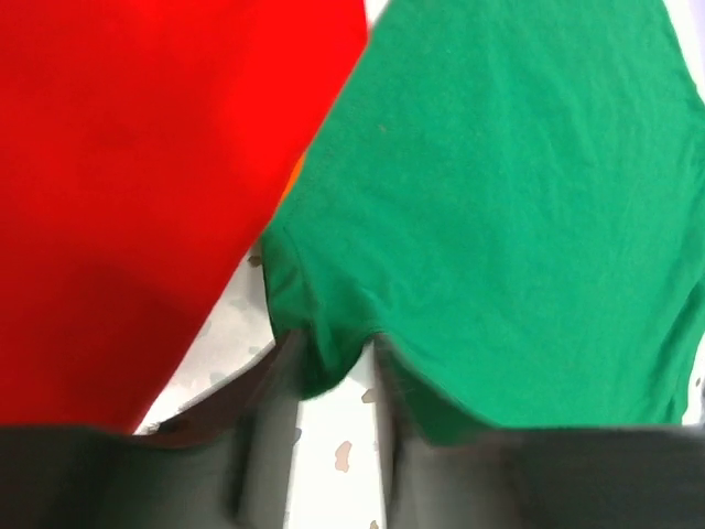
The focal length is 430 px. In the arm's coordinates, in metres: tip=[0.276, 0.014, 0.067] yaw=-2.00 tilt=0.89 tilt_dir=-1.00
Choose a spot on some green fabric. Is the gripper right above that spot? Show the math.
Green fabric: pixel (492, 209)
Going straight down, the gripper lands at: (312, 328)
Gap right in the image ≈ 0.138 m
Gap up in the image ≈ 0.045 m
Image right, in the arm's axes = (cos(yaw), sin(yaw)) = (cos(-2.00), sin(-2.00)) = (-0.416, -0.909)
Image up, in the arm's axes = (-sin(yaw), cos(yaw)) = (0.909, -0.416)
Move = gap right × image right + gap up × image up = 0.138 × (-0.416, -0.909) + 0.045 × (0.909, -0.416) = (-0.017, -0.144) m
New position = tip + move = (0.276, 0.014) + (-0.017, -0.144) = (0.259, -0.130) m
Length of the move = √((-0.017)² + (-0.144)²) = 0.145 m
Lined up (within 0.02 m)? 0.145 ≥ 0.02, so no
